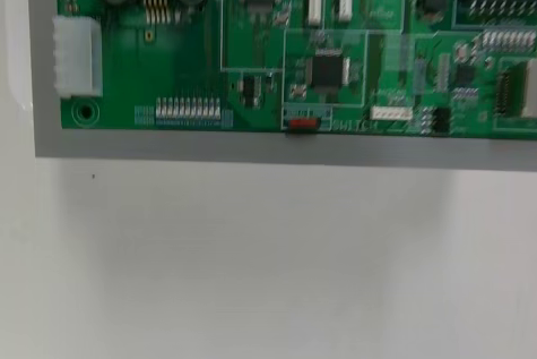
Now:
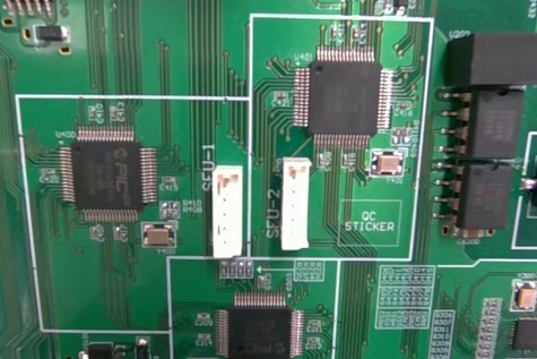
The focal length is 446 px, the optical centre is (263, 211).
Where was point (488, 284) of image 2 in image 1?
[442, 46]
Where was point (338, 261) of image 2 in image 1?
[366, 32]
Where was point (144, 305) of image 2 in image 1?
[271, 55]
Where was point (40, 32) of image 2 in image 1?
out of view
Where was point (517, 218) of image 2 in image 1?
[454, 10]
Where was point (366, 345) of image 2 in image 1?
[381, 79]
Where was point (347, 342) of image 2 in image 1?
[371, 77]
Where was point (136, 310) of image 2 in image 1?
[267, 58]
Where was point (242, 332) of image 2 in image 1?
[319, 68]
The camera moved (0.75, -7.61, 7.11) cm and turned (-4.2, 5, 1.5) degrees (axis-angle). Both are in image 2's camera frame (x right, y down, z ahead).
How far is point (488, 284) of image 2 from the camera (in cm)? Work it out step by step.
In image 1: (442, 46)
Lens distortion: small
With the camera's turn undone = (442, 46) rotated by (4.2, -5, -1.5) degrees = (398, 9)
Disparity in y = 9 - 284 = -275 px
Pixels from centre = 9 - 211 = -202 px
Depth = (focal length * move down - pixels from centre * move ahead) / disparity = (446 * (-7.61) - (-202) * 7.11) / (-275) = (-3394.06 - (-1436.22)) / (-275) = -1957.84 / (-275) = 7.1 cm
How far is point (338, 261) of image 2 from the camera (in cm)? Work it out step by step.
In image 1: (366, 32)
Lens distortion: small
With the camera's turn undone = (366, 32) rotated by (4.2, -5, -1.5) degrees = (323, -6)
Disparity in y = -6 - 261 = -267 px
Pixels from centre = -6 - 211 = -217 px
Depth = (focal length * move down - pixels from centre * move ahead) / disparity = (446 * (-7.61) - (-217) * 7.11) / (-267) = (-3394.06 - (-1542.87)) / (-267) = -1851.19 / (-267) = 6.9 cm
